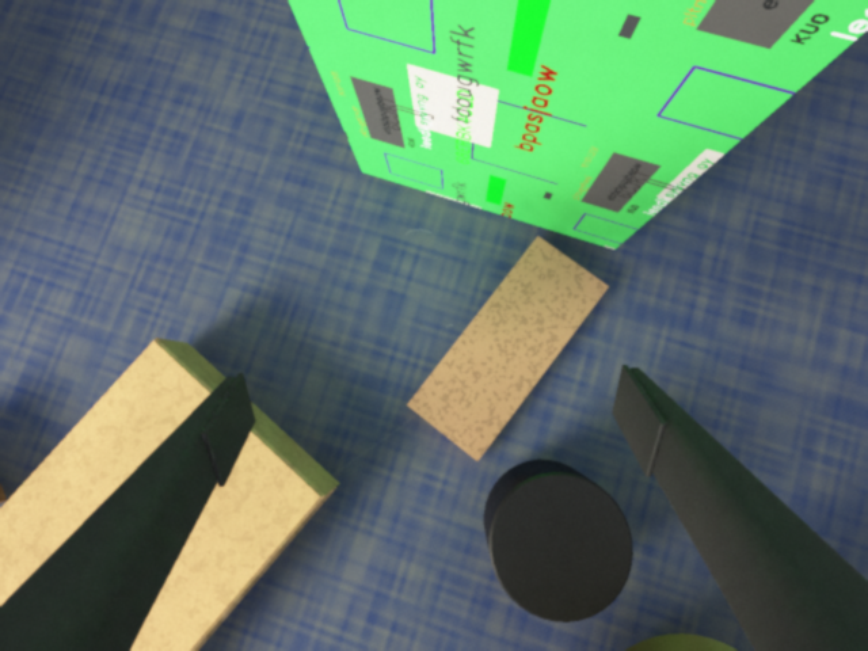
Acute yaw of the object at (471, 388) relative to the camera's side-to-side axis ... 52 degrees
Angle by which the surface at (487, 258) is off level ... 0 degrees
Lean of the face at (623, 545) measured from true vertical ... 89 degrees
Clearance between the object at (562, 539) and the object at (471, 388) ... 0.3 inches
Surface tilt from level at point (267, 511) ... 0 degrees
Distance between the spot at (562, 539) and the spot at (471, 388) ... 1.8 inches
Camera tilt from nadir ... 8 degrees
